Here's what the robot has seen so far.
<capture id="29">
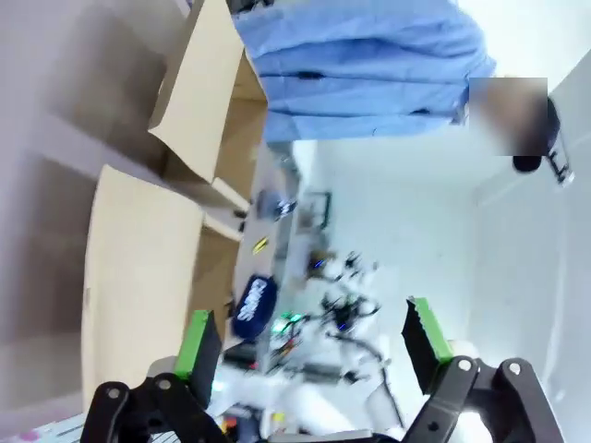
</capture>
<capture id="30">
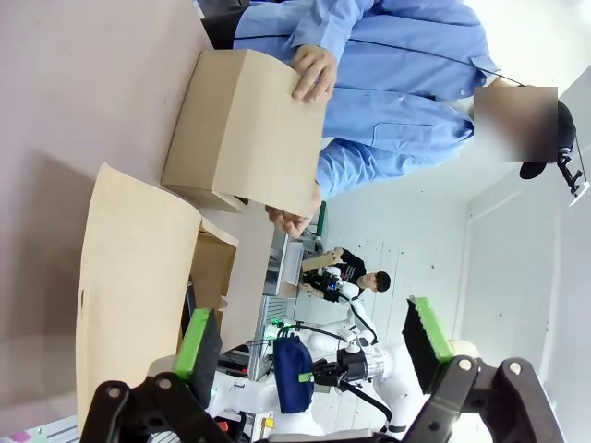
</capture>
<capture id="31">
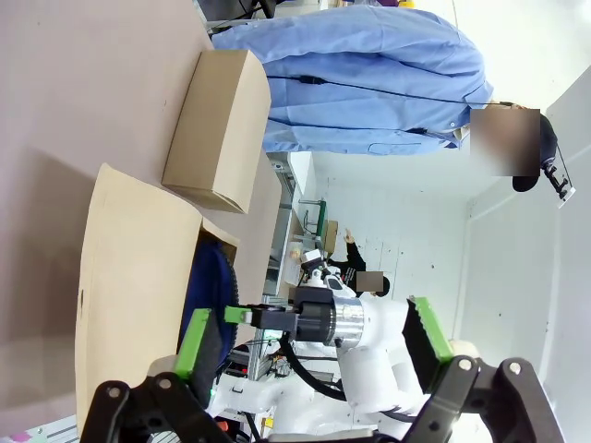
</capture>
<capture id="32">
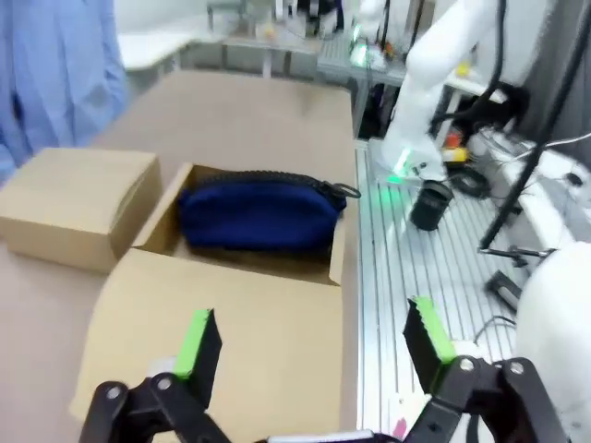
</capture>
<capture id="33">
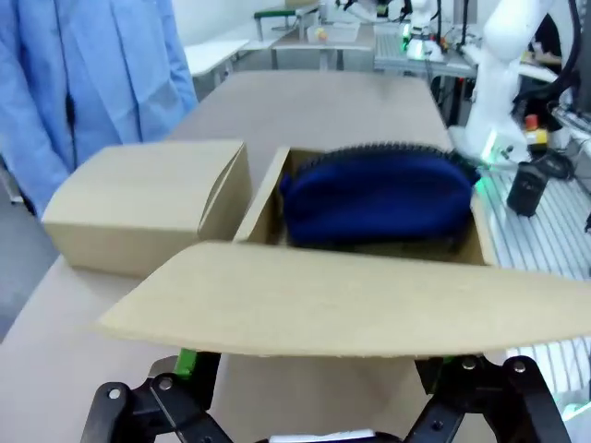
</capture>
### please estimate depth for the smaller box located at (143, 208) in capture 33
1.1ft

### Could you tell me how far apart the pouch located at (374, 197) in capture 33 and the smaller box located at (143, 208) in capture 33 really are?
0.8ft

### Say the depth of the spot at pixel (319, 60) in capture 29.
2.4ft

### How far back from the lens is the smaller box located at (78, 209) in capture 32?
1.2ft

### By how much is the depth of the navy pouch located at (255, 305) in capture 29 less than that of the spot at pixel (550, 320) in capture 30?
3.4ft

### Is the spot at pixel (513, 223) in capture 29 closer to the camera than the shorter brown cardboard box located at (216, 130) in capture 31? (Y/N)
N

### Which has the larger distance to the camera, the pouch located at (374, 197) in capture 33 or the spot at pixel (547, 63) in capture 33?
The spot at pixel (547, 63) in capture 33

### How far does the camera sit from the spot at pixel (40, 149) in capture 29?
0.8ft

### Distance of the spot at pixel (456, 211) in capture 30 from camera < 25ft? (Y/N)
Y

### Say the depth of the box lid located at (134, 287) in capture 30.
1.0ft

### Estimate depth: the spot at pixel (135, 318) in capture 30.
1.0ft

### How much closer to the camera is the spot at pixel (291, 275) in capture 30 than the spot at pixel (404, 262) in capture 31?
4.0ft

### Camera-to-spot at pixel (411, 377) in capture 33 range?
0.9ft

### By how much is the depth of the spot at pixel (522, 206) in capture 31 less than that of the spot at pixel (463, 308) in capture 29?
2.5ft

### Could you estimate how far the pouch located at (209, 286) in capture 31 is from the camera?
1.7ft

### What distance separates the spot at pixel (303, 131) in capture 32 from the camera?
2.5ft

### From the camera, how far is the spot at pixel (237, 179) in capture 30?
1.6ft

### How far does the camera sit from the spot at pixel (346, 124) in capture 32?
2.7ft

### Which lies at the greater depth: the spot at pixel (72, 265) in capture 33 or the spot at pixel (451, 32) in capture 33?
The spot at pixel (451, 32) in capture 33

